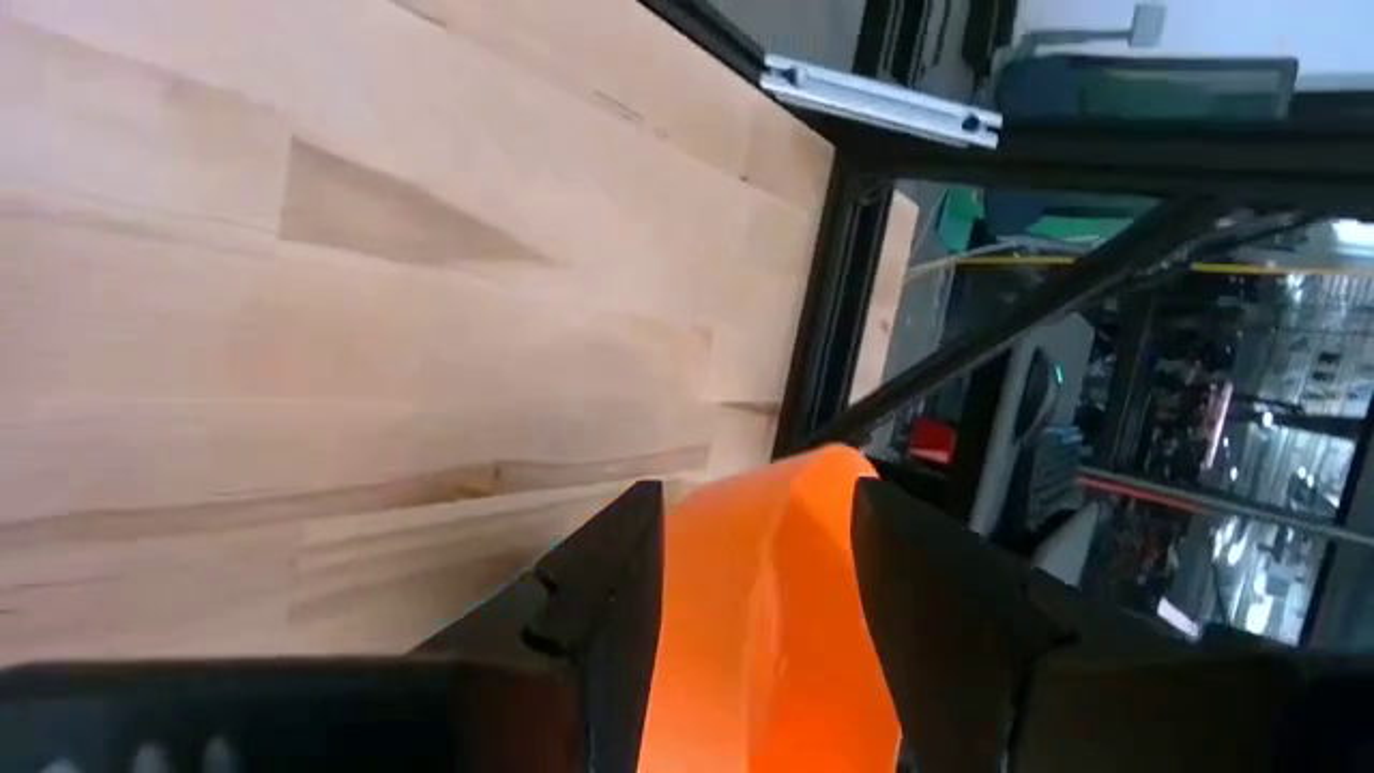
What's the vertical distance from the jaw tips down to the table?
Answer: 18.7 centimetres
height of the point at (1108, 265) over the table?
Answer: 19.1 centimetres
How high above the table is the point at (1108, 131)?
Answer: 17.5 centimetres
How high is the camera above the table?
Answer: 23.5 centimetres
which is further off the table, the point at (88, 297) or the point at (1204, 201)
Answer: the point at (1204, 201)
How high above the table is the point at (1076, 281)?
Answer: 17.6 centimetres
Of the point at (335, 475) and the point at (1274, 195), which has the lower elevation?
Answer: the point at (335, 475)
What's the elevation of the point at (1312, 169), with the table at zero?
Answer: 27.0 centimetres
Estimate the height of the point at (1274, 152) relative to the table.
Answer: 25.4 centimetres
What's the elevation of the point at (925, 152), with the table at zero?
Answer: 6.8 centimetres
